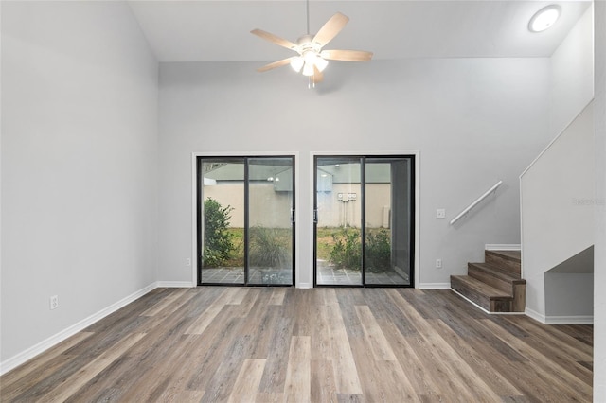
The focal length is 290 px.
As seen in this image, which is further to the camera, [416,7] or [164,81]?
[164,81]

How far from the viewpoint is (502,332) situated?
9.34 feet

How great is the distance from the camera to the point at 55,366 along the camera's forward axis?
7.34 feet

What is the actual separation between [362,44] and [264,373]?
4175mm

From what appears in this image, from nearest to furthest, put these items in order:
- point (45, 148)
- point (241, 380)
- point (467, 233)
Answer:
point (241, 380)
point (45, 148)
point (467, 233)

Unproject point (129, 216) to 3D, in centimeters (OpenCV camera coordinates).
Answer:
(-223, 19, 374)

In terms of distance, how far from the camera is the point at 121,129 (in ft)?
11.7

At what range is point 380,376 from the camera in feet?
6.81

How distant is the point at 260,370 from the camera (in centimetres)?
216

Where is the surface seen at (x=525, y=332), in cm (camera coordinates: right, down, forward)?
(217, 128, 285)

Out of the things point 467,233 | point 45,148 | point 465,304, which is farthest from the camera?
point 467,233

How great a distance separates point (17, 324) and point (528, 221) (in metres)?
4.91

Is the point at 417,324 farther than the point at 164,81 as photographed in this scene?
No

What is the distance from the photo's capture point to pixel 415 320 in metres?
3.12

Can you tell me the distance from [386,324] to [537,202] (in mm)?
2065

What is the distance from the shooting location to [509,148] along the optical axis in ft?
14.1

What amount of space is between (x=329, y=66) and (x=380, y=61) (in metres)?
0.75

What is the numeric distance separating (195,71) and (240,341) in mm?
3855

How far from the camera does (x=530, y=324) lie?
10.0ft

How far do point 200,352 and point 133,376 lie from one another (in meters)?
0.49

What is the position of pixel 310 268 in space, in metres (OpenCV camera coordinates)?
(0.11, 1.00, 4.38)

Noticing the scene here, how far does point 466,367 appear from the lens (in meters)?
2.21
